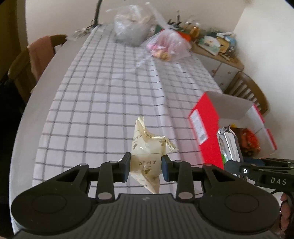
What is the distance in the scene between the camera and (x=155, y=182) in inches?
5.57

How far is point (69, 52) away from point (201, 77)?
647 millimetres

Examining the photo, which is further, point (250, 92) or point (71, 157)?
point (250, 92)

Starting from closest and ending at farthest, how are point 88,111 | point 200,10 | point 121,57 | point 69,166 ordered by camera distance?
point 69,166, point 88,111, point 121,57, point 200,10

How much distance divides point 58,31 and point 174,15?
2.969 feet

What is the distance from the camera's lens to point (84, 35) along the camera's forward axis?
0.64m

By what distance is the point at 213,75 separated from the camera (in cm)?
98.6

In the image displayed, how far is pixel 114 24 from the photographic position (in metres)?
0.57

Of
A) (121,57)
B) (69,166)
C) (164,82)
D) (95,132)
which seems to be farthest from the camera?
(121,57)

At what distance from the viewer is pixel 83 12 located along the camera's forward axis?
0.66m

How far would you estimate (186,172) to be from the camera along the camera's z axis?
0.08 meters

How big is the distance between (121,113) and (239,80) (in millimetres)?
1149

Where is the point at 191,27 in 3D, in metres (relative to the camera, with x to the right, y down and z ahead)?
(0.337, -0.694, 0.788)

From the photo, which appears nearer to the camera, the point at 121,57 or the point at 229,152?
the point at 229,152

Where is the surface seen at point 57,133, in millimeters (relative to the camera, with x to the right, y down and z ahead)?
(-214, 26, 284)

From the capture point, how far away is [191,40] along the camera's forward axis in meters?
0.83

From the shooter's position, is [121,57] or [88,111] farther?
[121,57]

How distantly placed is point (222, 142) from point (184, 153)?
0.450ft

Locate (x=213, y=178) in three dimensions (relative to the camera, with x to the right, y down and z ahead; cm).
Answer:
(4.1, 3.4, 7.1)

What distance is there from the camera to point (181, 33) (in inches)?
23.14

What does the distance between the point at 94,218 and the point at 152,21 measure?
2.575 ft

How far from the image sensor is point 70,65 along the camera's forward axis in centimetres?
44.4

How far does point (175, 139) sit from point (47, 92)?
409mm
